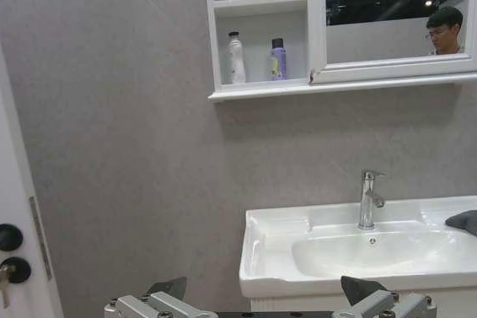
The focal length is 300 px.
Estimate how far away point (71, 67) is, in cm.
94.7
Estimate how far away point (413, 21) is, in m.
0.837
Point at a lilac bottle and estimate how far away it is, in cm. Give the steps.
Location: (278, 51)
Endpoints: (278, 38), (279, 80)
Size in the image = sqrt((279 - 278)^2 + (80 - 38)^2) = 42 px
Real size: about 11.8 cm
Depth = focal length * real size / size in the image = 300 * 11.8 / 42 = 84.3 cm
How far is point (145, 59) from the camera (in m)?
0.935
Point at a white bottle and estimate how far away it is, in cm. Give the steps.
Location: (235, 45)
Endpoints: (234, 31), (238, 82)
Size in the image = sqrt((238 - 234)^2 + (82 - 31)^2) = 51 px
Real size: about 14.3 cm
Depth = focal length * real size / size in the image = 300 * 14.3 / 51 = 84.1 cm
